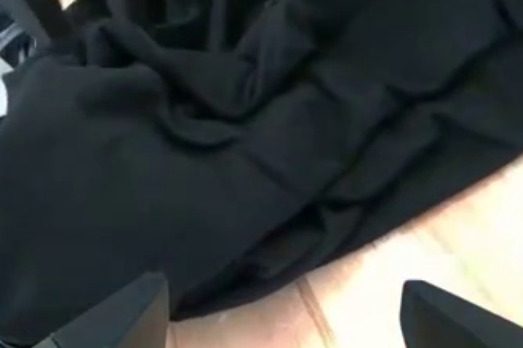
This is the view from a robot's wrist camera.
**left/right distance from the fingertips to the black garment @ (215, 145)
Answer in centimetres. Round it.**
2 cm left

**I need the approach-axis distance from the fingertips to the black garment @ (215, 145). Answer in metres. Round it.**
0.12 m

